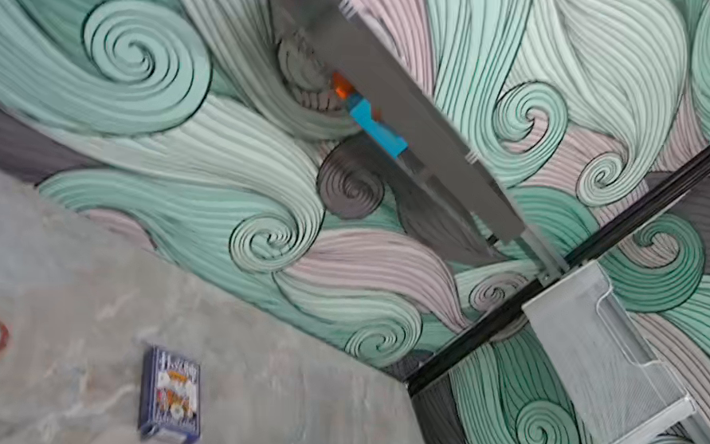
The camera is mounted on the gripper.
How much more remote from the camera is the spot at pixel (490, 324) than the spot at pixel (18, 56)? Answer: 44.2 cm.
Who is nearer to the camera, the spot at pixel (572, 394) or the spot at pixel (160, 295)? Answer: The spot at pixel (160, 295).
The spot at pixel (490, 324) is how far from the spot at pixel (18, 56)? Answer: 80.0 cm.
